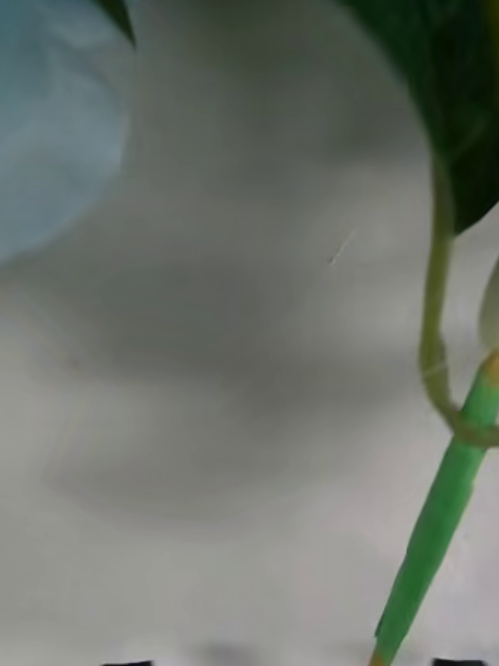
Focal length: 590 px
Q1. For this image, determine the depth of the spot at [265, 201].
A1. 10.5cm

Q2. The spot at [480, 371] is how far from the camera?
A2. 9.9cm

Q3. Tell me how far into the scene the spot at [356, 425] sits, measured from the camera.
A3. 10.5cm

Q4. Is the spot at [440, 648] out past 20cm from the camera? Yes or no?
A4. no

